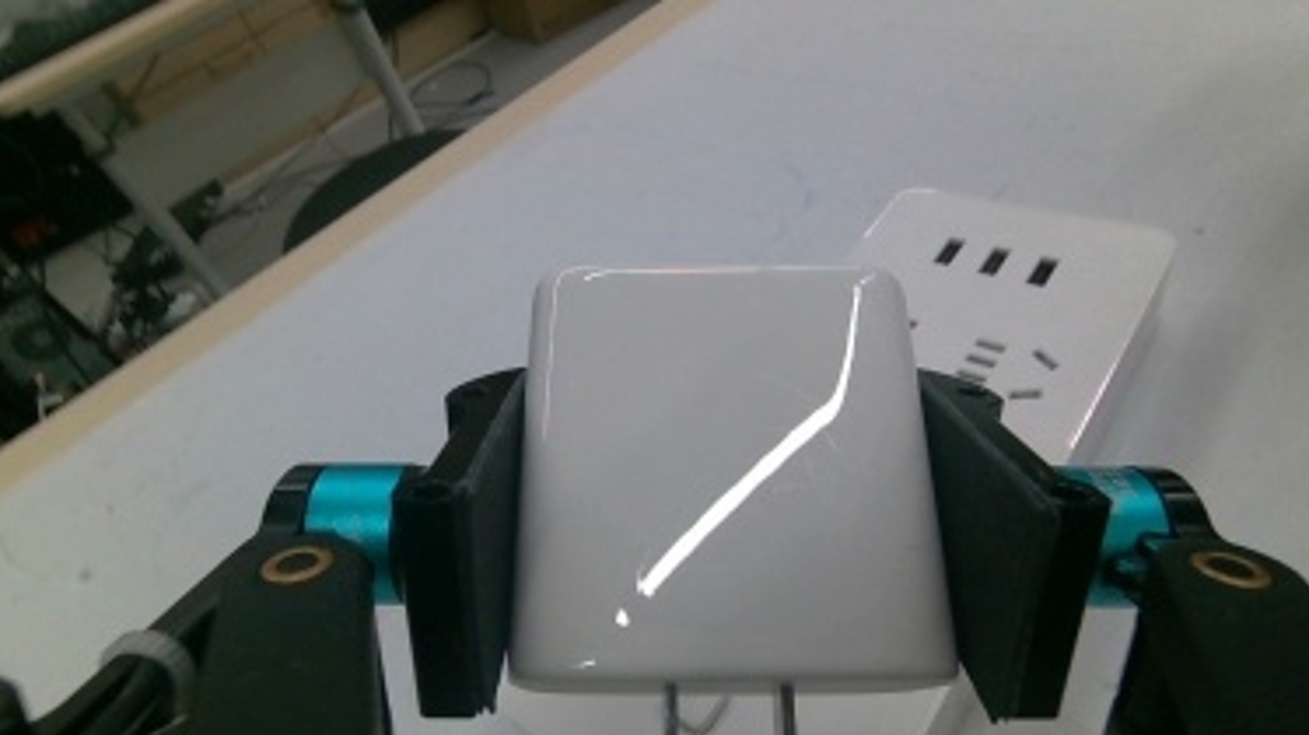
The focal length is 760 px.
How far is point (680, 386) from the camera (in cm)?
9.5
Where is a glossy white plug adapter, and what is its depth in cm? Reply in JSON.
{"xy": [733, 544], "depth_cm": 8.8}
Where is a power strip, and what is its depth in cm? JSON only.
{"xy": [1030, 285], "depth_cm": 21.8}
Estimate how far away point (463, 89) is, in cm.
229.8
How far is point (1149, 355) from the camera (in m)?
0.23
